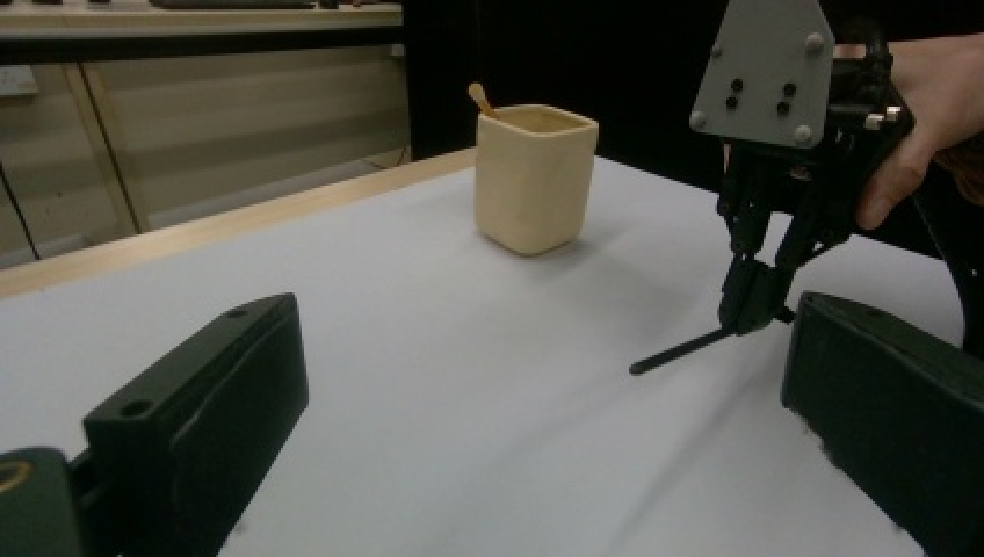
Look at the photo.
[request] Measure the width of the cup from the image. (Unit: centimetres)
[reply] 9.5 cm.
